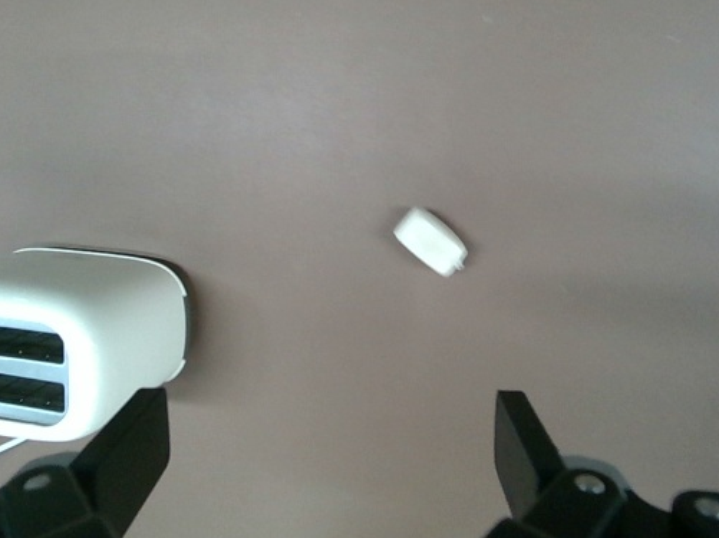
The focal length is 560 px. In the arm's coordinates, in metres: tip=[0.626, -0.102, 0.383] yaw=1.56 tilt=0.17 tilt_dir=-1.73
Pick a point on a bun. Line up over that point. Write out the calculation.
Bun: pixel (428, 240)
Where the gripper would land: (421, 255)
Error right in the picture ~ 0.006 m
Error up in the picture ~ 0.014 m
Picture right, in the arm's axes = (cos(yaw), sin(yaw)) = (cos(1.56), sin(1.56)) = (0.011, 1.000)
Picture up, in the arm's axes = (-sin(yaw), cos(yaw)) = (-1.000, 0.011)
Move = error right * picture right + error up * picture up = 0.006 * (0.011, 1.000) + 0.014 * (-1.000, 0.011) = (-0.014, 0.006) m
New position = tip + move = (0.626, -0.102) + (-0.014, 0.006) = (0.612, -0.096) m
Distance to move = sqrt((-0.014)**2 + 0.006**2) = 0.015 m
Lined up to begin with (within 0.02 m)? 0.015 < 0.02, so yes
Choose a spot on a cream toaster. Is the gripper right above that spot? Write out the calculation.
Cream toaster: pixel (46, 345)
Where the gripper would land: (421, 255)
Error right in the picture ~ -0.312 m
Error up in the picture ~ -0.066 m
Picture right, in the arm's axes = (cos(yaw), sin(yaw)) = (cos(1.56), sin(1.56)) = (0.011, 1.000)
Picture up, in the arm's axes = (-sin(yaw), cos(yaw)) = (-1.000, 0.011)
Move = error right * picture right + error up * picture up = -0.312 * (0.011, 1.000) + (-0.066) * (-1.000, 0.011) = (0.063, -0.313) m
New position = tip + move = (0.626, -0.102) + (0.063, -0.313) = (0.689, -0.415) m
Distance to move = sqrt(0.063**2 + (-0.313)**2) = 0.319 m
Lined up (within 0.02 m)? 0.319 >= 0.02, so no
